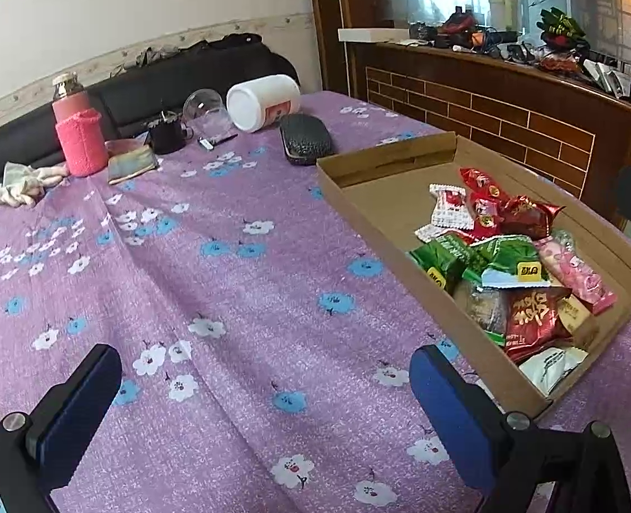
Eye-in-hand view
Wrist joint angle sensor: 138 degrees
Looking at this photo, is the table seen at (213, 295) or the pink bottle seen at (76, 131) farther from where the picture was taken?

the pink bottle

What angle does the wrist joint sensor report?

The wrist joint sensor reports 138 degrees.

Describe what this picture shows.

A gripper is over a table with a flowered cloth, which holds a shallow box of wrapped snacks, a bottle in a sleeve, a jar on its side and a few other small items.

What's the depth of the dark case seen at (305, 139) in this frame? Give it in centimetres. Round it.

41 centimetres

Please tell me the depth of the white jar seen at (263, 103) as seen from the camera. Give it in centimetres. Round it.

50 centimetres

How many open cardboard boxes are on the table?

One box

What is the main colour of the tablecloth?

Purple

